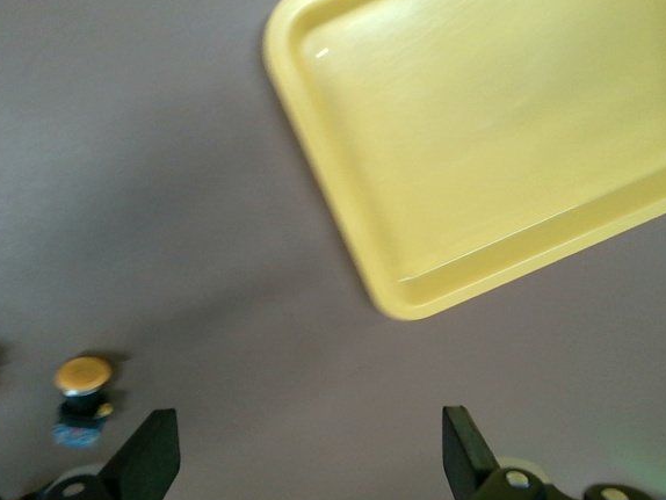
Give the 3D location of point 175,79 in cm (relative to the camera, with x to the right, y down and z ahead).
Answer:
(-11.0, -12.0, 31.6)

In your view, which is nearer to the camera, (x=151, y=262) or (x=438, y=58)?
(x=438, y=58)

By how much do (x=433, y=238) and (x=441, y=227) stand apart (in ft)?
0.04

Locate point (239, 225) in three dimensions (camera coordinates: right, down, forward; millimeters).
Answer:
(-75, -19, 361)

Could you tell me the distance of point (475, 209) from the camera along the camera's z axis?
1.240ft

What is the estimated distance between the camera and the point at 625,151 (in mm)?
372

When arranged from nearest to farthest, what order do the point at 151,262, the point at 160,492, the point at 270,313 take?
the point at 160,492, the point at 151,262, the point at 270,313

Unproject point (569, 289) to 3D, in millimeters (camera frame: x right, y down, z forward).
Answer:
(223, 37, 418)

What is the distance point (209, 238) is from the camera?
36.3 centimetres

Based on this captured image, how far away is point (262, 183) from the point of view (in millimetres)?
350

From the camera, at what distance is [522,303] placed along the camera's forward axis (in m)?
0.42

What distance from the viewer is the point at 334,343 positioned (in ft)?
1.36

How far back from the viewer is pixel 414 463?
1.588 ft

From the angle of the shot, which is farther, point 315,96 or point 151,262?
point 151,262

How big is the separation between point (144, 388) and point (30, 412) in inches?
4.13

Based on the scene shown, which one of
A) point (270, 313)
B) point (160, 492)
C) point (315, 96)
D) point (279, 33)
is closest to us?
point (160, 492)

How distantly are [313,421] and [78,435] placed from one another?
211 mm

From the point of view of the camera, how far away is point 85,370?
14.84 inches

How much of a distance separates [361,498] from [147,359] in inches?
11.15

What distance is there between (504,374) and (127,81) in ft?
1.38

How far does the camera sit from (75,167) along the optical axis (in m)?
0.33

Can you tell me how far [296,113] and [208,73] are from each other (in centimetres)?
7.1

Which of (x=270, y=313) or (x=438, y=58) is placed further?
(x=270, y=313)
